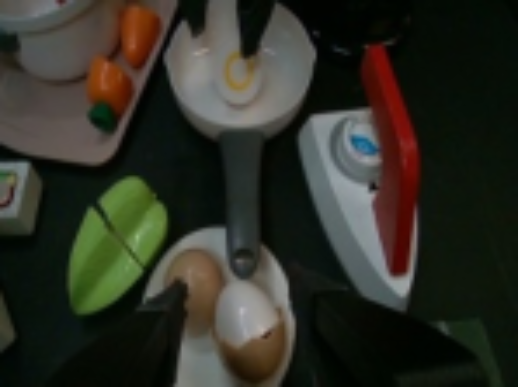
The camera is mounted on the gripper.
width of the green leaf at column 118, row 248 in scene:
5.0 centimetres.
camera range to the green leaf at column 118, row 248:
22.3 centimetres.
